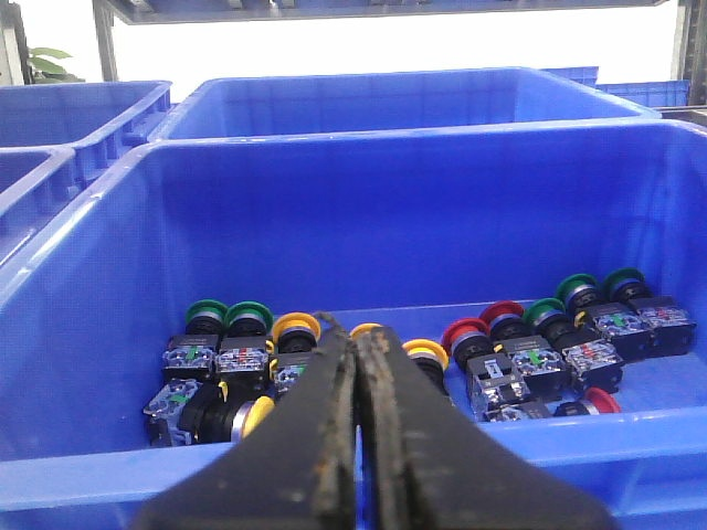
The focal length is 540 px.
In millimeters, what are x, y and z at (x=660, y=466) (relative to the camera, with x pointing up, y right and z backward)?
(-71, 97, -174)

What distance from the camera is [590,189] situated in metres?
0.449

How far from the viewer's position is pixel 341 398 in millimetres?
84

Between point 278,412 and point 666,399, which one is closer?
point 278,412

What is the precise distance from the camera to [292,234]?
1.446ft

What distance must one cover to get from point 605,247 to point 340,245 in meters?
0.230

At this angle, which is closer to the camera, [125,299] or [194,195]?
[125,299]

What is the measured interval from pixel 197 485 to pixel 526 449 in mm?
126

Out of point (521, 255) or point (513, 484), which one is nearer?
point (513, 484)

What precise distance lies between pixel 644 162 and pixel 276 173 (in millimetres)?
295

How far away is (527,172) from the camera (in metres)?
0.437

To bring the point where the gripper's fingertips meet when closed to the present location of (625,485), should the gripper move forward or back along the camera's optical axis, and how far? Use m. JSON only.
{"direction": "forward", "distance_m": 0.053}

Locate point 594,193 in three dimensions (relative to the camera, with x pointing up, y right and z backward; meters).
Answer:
(0.040, 0.198, -0.452)

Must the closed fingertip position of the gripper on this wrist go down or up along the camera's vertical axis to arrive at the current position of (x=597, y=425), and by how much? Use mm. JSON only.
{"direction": "down", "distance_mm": 22}

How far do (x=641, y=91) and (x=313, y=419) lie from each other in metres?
1.792

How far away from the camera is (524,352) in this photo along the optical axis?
387 mm

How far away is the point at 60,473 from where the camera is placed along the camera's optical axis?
0.156 m

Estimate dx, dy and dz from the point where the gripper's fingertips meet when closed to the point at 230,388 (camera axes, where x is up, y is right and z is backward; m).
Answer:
(-0.066, -0.084, -0.255)

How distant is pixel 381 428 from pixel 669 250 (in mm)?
437

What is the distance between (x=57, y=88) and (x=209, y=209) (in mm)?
378

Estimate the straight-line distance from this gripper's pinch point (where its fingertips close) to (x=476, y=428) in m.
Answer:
0.045

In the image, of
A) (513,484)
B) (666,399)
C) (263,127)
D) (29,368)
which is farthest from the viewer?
(263,127)

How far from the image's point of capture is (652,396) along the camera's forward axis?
15.00 inches

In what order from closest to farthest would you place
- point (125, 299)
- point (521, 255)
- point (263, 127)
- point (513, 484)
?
1. point (513, 484)
2. point (125, 299)
3. point (521, 255)
4. point (263, 127)

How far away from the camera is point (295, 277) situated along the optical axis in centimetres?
45.9

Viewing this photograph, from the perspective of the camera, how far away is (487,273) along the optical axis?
0.474 metres

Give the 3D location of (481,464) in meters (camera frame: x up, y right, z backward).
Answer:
(-0.026, 0.015, -0.065)
